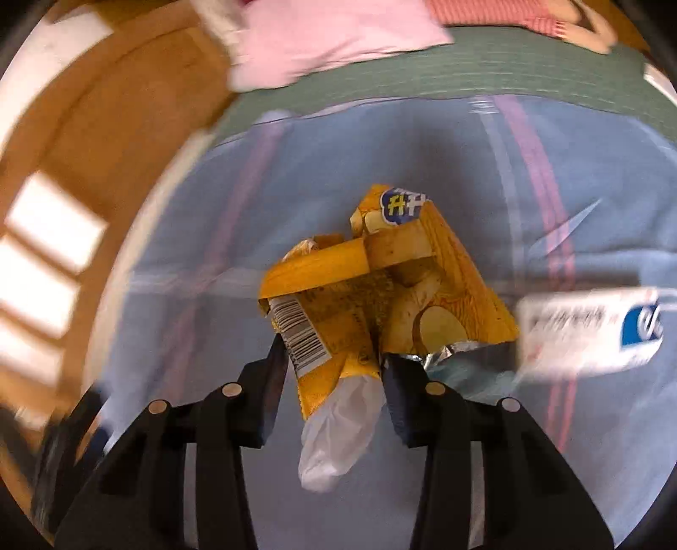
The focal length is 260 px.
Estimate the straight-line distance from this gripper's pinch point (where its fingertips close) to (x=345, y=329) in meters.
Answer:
0.03

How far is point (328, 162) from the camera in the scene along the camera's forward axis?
283 millimetres

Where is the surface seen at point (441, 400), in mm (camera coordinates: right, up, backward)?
(33, -39, -69)

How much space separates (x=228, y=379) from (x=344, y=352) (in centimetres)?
15.7

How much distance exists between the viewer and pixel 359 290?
10.9 centimetres

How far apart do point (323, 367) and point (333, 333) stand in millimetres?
15

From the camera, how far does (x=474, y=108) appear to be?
0.23 m

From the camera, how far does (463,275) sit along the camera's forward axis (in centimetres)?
8.8

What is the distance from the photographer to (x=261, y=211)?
29.1 centimetres

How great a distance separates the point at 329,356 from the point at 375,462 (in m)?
0.10

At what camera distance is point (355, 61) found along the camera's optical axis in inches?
16.60

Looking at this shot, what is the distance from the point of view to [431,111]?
0.26 m

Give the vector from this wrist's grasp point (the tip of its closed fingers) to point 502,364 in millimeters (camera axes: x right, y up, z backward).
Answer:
(105, -20, -4)

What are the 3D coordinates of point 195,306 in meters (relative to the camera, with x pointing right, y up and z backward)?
(-0.159, -0.036, -0.265)

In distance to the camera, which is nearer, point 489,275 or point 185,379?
point 489,275

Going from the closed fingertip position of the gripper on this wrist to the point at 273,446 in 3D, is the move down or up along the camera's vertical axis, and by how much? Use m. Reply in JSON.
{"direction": "down", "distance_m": 0.097}

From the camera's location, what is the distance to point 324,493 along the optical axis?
0.14m

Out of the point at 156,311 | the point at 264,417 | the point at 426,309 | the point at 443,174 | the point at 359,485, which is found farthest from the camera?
the point at 156,311

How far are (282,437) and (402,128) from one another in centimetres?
33.1

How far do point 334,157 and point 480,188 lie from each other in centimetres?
16.9

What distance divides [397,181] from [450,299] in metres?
0.17

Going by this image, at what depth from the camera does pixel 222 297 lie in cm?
25.5

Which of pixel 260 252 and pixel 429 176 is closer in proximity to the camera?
pixel 429 176

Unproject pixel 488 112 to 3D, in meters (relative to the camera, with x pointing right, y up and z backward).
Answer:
(0.181, 0.193, -0.224)

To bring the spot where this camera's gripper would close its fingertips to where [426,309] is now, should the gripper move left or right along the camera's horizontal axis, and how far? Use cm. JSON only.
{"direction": "right", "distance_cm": 3.3}

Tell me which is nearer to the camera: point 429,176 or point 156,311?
point 429,176

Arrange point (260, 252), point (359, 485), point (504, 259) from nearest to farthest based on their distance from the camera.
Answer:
point (359, 485)
point (504, 259)
point (260, 252)
